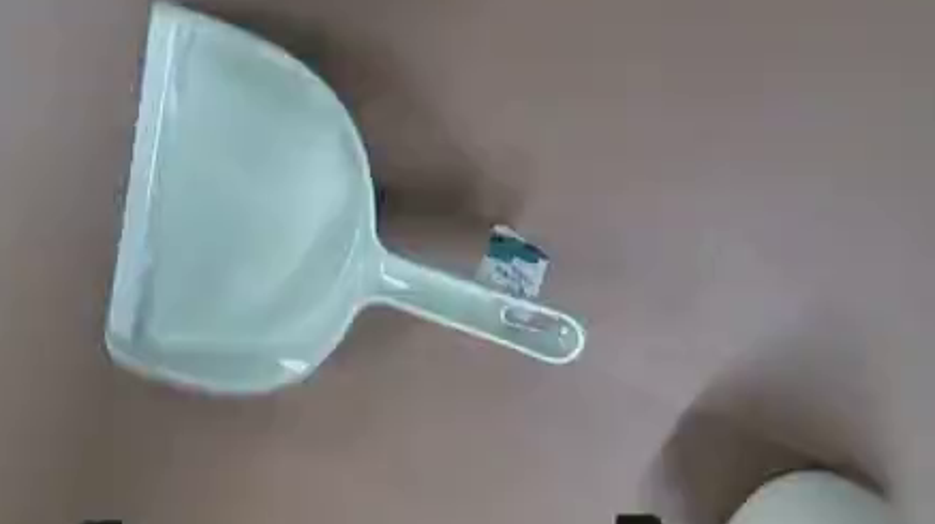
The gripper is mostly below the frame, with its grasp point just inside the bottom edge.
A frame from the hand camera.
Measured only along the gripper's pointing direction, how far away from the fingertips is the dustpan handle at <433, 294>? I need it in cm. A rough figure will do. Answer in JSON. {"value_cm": 38}
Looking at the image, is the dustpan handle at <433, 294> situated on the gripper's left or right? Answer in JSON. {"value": "right"}
